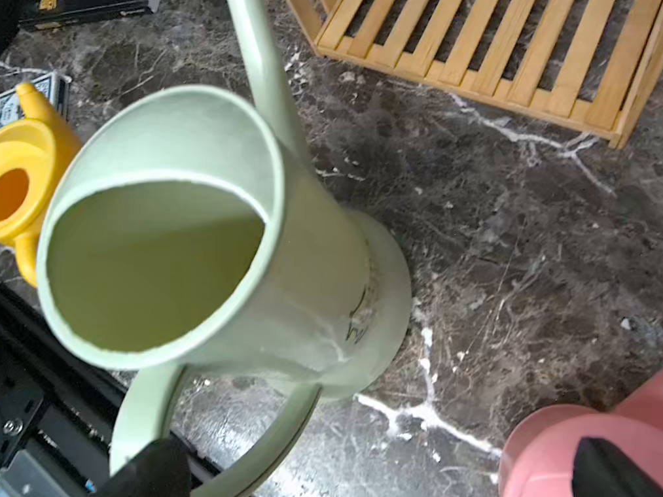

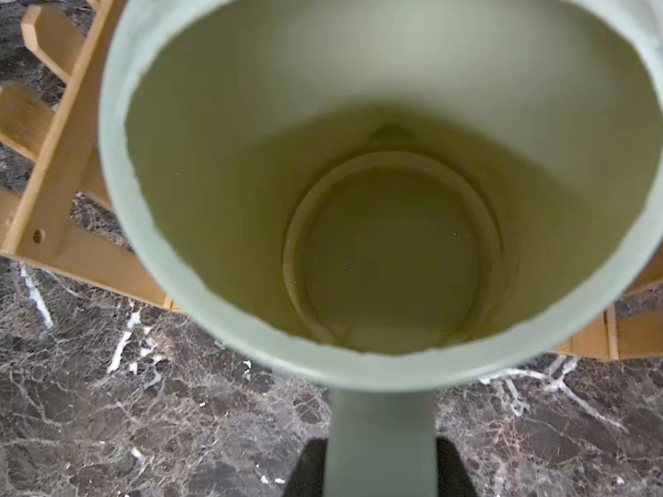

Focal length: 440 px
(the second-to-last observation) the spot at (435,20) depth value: 37.9cm
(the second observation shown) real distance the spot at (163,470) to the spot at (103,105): 27.4cm
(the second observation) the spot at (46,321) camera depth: 32.8cm
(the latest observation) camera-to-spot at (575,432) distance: 26.6cm
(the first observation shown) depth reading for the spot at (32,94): 41.1cm
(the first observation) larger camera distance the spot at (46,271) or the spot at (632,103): The spot at (632,103)
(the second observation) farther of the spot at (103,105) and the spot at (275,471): The spot at (275,471)
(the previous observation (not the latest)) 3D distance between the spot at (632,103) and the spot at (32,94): 49.9cm
